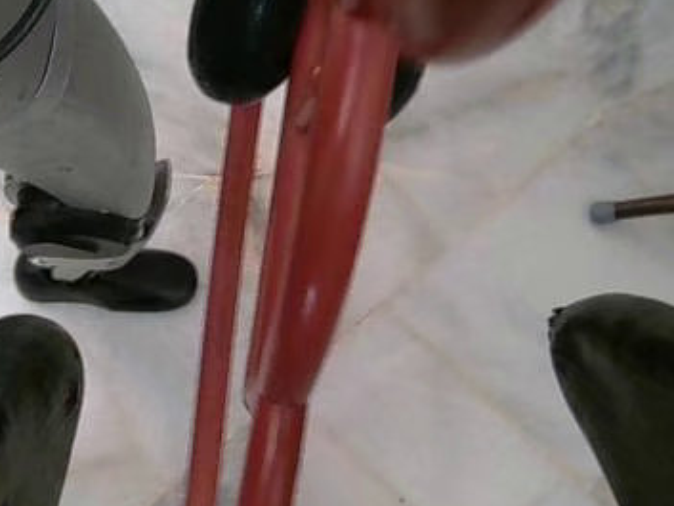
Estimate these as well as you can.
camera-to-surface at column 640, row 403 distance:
8.6 centimetres
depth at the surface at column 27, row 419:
7.5 centimetres
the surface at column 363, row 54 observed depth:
7.1 centimetres
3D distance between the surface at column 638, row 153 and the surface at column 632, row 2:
21.0 centimetres
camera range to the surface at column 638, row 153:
95.6 centimetres
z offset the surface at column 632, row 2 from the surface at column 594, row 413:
93.7 centimetres
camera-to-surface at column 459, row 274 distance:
85.3 centimetres
